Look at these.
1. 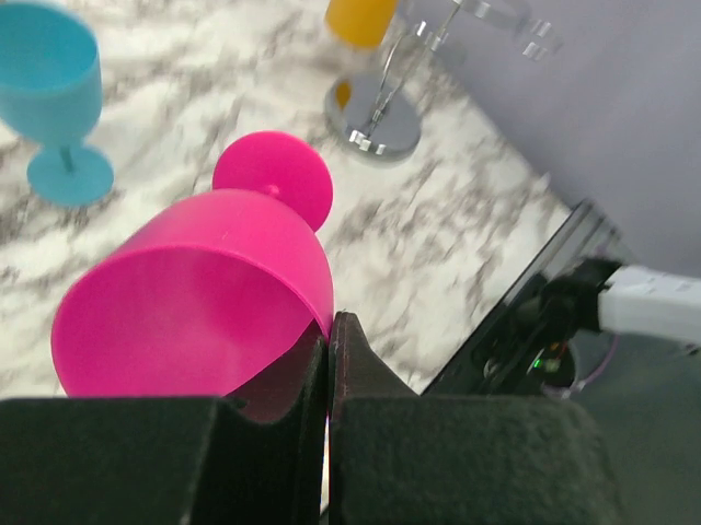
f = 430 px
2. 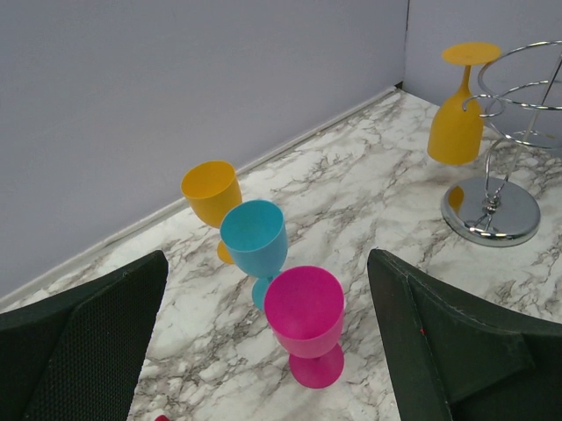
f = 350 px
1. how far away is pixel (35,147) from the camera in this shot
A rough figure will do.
538 mm.
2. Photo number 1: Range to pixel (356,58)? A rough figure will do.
657 mm.
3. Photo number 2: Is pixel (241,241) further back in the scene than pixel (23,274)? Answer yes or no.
No.
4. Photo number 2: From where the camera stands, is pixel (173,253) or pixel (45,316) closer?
Pixel (45,316).
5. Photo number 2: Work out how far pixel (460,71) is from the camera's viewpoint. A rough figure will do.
782 mm.
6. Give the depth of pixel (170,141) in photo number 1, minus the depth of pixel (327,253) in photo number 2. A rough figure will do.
-95 mm.
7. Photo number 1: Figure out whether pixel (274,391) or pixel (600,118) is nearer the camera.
Pixel (274,391).
